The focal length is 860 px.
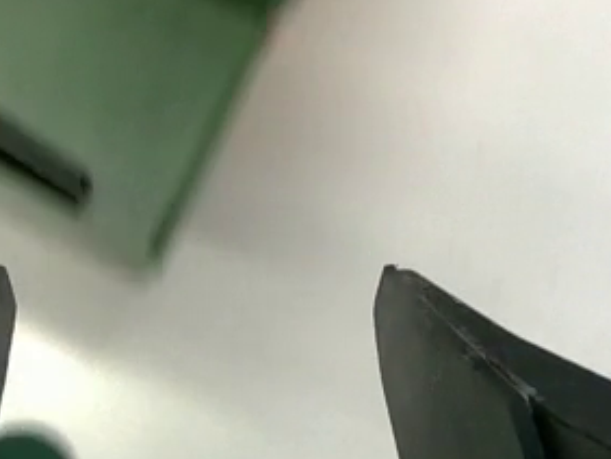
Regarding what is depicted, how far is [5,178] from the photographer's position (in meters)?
0.247

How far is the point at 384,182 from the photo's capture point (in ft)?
1.574

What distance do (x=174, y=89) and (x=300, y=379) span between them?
0.197 m

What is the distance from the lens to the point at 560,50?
21.02 inches

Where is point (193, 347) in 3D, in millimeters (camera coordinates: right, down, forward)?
(-56, 59, 429)

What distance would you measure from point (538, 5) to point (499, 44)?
1.61 inches

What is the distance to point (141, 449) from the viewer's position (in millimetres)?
411

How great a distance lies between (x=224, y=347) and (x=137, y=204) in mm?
165

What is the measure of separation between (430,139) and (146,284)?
7.16 inches

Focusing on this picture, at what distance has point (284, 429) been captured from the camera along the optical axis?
0.434 meters

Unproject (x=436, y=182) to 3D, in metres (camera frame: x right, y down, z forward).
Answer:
(0.071, -0.027, 0.489)

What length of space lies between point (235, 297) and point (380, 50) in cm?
16.9

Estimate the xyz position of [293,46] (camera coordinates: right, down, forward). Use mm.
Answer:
(-7, -104, 482)

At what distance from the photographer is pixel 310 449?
0.436 meters

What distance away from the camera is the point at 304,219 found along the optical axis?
461 mm

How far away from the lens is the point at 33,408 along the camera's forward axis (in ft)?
1.309

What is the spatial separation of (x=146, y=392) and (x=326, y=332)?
0.321ft

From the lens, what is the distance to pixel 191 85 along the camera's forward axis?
29.7cm
